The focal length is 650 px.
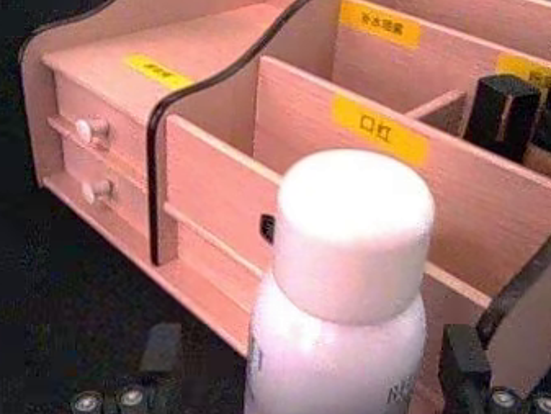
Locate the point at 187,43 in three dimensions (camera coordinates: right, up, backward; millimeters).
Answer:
(-52, 97, -374)

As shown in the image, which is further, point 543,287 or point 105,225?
point 105,225

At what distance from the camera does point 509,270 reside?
254 mm

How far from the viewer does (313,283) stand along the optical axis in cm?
14.2

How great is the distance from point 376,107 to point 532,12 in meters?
0.113

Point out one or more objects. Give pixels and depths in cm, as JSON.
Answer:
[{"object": "bottle", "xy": [339, 305], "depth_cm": 14.3}]

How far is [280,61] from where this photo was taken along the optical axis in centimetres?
30.4

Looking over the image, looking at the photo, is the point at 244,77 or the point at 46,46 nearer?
the point at 244,77

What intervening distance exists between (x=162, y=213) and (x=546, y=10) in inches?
8.44

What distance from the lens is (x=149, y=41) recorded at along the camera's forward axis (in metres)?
0.371

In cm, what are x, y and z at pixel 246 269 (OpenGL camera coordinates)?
(-1.2, -2.6, -27.9)

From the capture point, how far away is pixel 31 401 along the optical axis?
267 mm

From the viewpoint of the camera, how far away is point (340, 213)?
0.446 ft

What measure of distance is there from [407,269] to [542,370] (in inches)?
6.78

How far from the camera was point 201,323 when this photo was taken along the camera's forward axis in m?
0.307

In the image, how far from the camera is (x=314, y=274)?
14.1cm

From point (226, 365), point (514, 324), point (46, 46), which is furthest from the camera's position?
point (46, 46)
